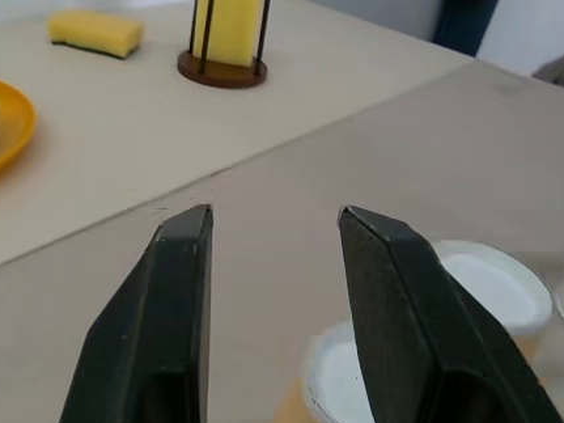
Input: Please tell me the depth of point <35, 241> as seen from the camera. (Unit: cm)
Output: 30.0
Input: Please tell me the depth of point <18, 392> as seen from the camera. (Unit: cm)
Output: 22.1
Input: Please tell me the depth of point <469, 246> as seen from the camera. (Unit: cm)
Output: 23.4
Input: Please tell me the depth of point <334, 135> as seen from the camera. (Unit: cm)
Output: 49.7
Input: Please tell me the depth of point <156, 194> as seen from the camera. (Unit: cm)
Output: 36.5
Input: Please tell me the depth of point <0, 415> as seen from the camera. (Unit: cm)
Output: 21.0
